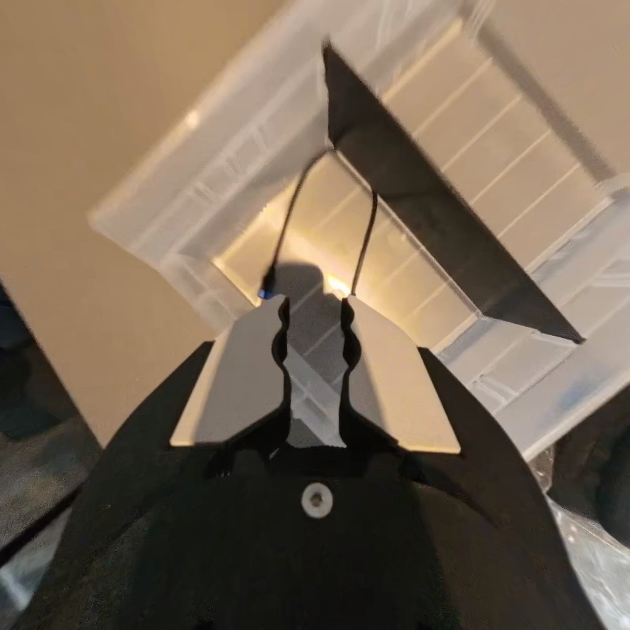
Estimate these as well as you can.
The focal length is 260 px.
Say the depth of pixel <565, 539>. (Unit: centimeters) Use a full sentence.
Looking through the camera, pixel <565, 539> is about 23.1cm away.

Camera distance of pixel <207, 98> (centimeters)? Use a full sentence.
Seen from the camera, pixel <207, 98> lies at a depth of 11.1cm.

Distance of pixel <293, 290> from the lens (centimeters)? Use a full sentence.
The distance from the camera to pixel <293, 290> is 21.8cm.

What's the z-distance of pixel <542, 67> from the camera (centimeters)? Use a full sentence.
From the viewpoint of this photo, pixel <542, 67> is 19.9cm away.

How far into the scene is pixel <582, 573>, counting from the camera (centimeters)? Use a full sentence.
The depth of pixel <582, 573> is 22.9cm.

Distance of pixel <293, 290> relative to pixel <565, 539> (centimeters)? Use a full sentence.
Pixel <293, 290> lies at a distance from pixel <565, 539> of about 32.1cm.

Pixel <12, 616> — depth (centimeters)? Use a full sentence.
The depth at pixel <12, 616> is 109.7cm.

